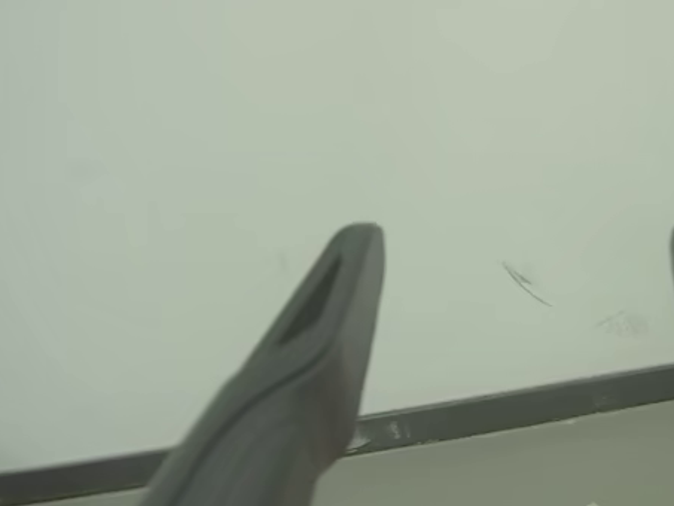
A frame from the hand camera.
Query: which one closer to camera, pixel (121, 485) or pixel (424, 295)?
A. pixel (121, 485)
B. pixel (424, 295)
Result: B
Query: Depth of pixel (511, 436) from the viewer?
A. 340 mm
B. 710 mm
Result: B
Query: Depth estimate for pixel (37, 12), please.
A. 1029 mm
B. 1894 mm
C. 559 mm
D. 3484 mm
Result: C
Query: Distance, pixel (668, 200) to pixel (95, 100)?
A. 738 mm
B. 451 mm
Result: B
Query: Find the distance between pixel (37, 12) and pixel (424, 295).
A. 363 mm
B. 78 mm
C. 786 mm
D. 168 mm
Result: A
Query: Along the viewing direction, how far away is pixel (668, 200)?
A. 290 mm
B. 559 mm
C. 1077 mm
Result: B
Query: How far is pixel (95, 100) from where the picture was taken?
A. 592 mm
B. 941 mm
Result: A
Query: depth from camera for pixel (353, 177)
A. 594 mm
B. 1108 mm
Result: A
